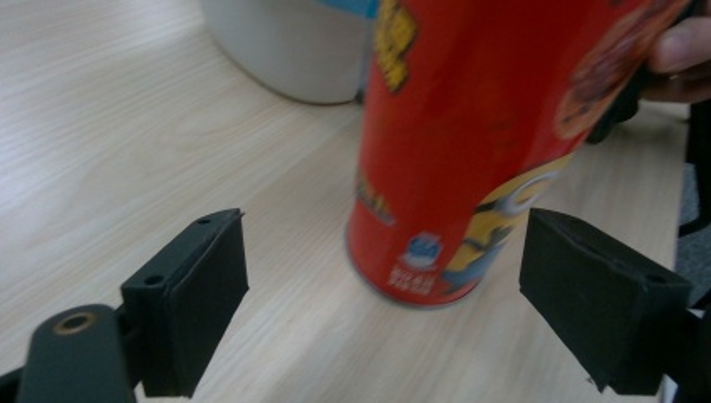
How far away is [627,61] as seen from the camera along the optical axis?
7.8cm

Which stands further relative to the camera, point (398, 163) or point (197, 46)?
point (197, 46)

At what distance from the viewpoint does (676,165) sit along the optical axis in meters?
0.245

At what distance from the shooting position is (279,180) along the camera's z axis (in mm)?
198

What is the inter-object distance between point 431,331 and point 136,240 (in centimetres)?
13.8

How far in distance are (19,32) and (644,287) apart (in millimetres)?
382

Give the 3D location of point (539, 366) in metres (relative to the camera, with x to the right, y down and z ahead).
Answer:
(0.075, 0.067, 0.148)

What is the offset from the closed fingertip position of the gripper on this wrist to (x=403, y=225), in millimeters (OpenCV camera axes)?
(6, 1, 9)

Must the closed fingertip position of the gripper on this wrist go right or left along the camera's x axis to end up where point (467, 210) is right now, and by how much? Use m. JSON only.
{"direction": "right", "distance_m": 0.024}

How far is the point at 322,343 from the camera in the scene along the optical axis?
14.4cm

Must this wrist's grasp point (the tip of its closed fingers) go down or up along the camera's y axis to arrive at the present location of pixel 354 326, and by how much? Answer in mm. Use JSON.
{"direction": "down", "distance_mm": 44}

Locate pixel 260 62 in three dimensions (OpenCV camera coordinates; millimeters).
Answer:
(-61, -89, 232)

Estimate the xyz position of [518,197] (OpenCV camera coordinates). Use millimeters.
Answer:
(47, -1, 105)

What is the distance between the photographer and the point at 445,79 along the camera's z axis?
84 millimetres

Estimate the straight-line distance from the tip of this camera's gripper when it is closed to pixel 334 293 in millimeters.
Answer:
59

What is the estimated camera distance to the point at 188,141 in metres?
0.210

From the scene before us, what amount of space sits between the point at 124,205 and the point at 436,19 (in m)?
0.169

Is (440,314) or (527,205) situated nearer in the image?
(527,205)

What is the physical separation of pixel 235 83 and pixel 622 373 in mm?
255

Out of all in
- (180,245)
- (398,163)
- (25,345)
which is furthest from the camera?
(25,345)

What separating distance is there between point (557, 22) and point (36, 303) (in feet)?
0.642

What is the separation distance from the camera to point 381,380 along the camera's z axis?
138 mm

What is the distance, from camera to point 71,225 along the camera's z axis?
167 millimetres

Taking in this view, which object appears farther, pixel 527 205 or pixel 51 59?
pixel 51 59

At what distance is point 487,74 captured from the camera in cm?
7.9

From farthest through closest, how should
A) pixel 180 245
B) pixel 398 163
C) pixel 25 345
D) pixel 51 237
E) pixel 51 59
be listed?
pixel 51 59 → pixel 51 237 → pixel 25 345 → pixel 398 163 → pixel 180 245

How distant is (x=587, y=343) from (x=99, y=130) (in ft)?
0.812
